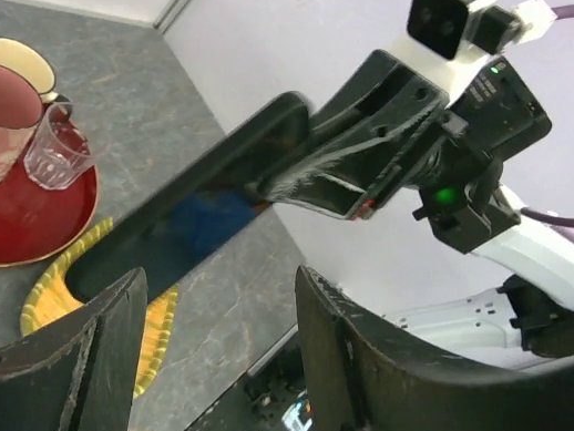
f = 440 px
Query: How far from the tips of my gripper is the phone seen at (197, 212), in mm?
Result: 84 mm away.
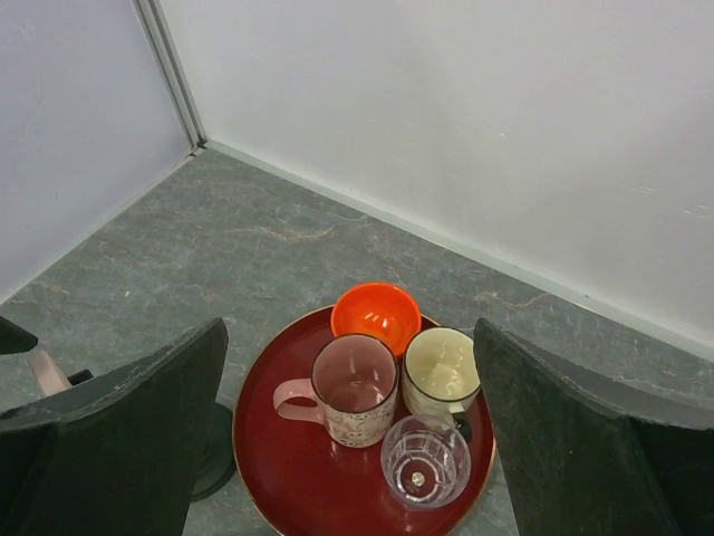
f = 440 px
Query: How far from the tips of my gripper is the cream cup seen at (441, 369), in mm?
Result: 416 mm away.
